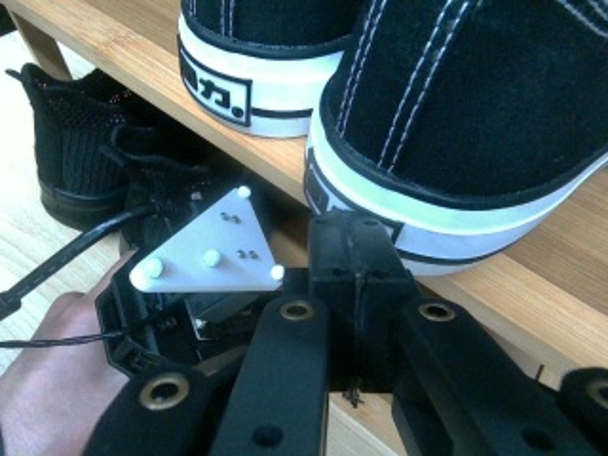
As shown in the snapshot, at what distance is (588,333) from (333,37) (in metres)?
0.111

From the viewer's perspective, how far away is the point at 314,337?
0.220 feet

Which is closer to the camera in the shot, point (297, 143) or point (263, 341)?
point (263, 341)

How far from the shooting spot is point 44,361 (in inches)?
7.88

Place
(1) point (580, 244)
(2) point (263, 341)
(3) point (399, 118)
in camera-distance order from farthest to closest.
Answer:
(1) point (580, 244)
(3) point (399, 118)
(2) point (263, 341)

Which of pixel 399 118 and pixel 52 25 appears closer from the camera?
pixel 399 118

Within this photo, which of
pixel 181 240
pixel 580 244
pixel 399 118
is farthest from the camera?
pixel 181 240

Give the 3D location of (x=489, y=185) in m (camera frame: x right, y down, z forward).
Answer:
(0.046, -0.011, 0.103)

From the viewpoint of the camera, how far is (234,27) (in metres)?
0.116

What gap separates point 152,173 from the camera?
0.221m

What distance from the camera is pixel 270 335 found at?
0.067 metres

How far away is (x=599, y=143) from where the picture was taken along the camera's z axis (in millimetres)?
97

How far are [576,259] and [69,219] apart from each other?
1.031 ft

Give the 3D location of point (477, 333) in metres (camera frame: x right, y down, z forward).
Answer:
(0.028, 0.017, 0.067)

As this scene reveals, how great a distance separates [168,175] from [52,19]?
0.279 feet

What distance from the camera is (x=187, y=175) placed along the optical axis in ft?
0.761

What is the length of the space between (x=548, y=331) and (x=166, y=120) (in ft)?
0.786

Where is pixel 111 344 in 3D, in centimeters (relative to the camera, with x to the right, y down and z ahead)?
(-8.9, 5.4, 19.0)

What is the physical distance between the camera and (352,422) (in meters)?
0.272

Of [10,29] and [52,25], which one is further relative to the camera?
[10,29]

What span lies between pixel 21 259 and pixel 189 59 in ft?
0.894

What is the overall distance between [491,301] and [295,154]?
77 mm

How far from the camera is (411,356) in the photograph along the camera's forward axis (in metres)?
0.069
